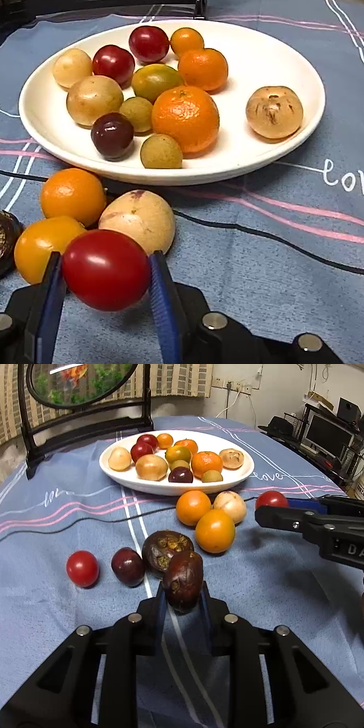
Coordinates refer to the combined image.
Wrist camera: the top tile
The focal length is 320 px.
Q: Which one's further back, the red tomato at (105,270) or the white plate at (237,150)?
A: white plate
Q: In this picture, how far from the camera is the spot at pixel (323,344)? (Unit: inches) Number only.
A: 2.9
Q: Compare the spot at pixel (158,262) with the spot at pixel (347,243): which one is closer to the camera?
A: spot at pixel (158,262)
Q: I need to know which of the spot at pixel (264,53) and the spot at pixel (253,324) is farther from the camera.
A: spot at pixel (264,53)
